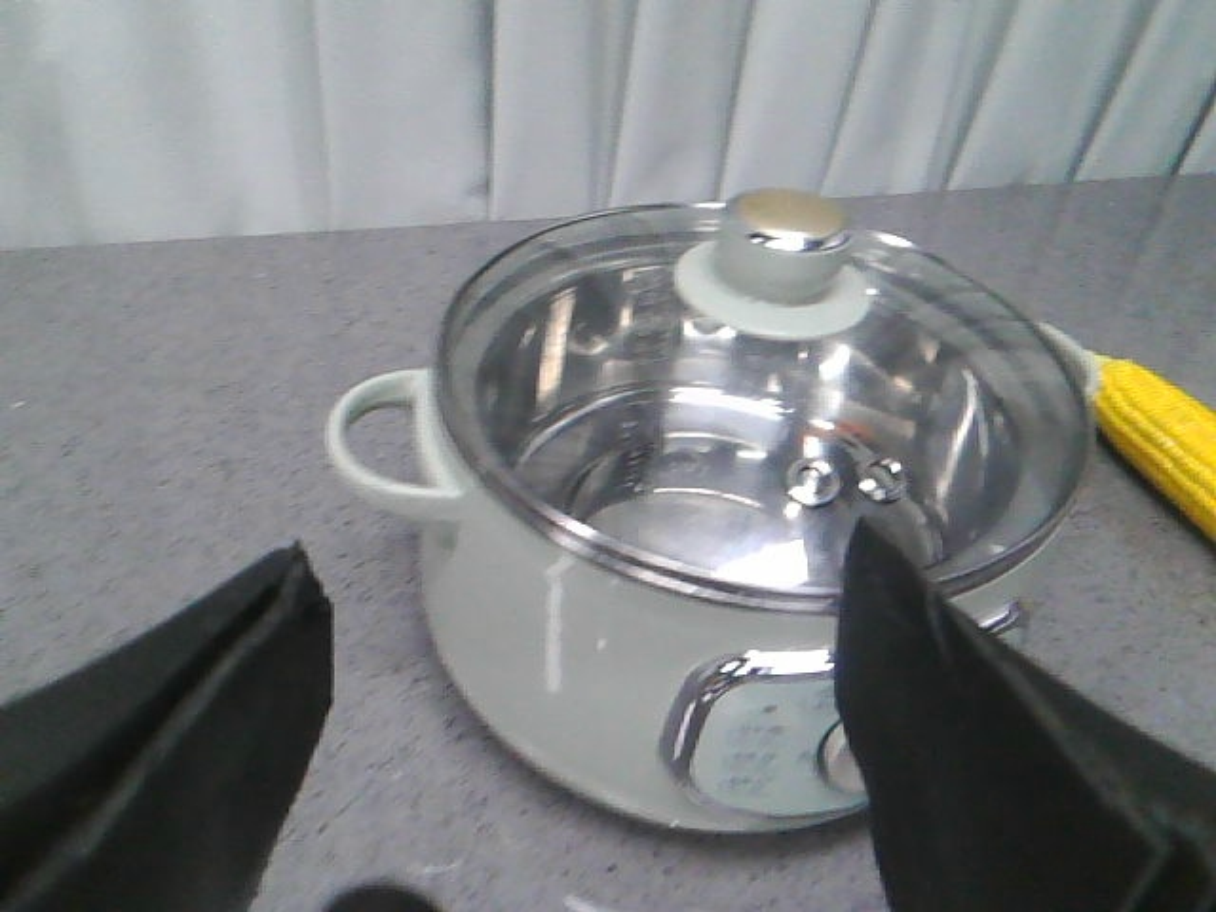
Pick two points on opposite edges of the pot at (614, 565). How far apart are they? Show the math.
Real span ~ 26.8 cm
Opposite edges: (494, 728), (904, 242)
Span in the image = sqrt((904 - 494)**2 + (728 - 242)**2) = 636 px
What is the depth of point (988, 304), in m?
0.39
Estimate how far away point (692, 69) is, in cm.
69.4
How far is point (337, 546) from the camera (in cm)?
44.0
